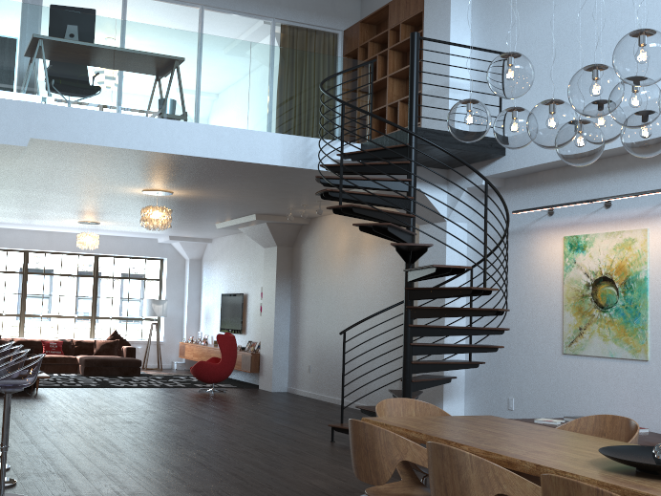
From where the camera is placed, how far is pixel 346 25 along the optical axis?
1317cm

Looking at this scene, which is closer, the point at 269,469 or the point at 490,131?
the point at 269,469

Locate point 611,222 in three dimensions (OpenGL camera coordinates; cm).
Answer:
(270, 25, -833)

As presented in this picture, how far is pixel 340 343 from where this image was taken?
13197 mm

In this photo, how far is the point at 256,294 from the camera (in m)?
16.5

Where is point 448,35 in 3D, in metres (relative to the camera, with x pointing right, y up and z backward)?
(1.45, 2.62, -10.51)

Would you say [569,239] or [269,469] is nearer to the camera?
[269,469]

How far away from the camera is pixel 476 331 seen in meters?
8.55

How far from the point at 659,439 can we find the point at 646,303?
130cm

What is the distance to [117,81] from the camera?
28.3 feet

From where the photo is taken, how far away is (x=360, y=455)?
14.4ft

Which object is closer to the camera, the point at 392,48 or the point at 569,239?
the point at 569,239

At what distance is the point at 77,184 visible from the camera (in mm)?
11245

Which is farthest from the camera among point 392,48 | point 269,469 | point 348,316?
point 348,316

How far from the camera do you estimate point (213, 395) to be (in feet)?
45.1

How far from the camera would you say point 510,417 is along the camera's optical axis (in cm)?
949

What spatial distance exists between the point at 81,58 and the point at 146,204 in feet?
15.7

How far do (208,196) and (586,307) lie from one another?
565 cm

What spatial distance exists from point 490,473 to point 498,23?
764 centimetres

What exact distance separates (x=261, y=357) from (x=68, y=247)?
19.8 feet

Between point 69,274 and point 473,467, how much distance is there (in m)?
16.7

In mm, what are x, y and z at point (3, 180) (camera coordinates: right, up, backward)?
(-4340, 900, -10999)

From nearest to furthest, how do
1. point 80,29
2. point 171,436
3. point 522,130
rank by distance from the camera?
1. point 522,130
2. point 80,29
3. point 171,436
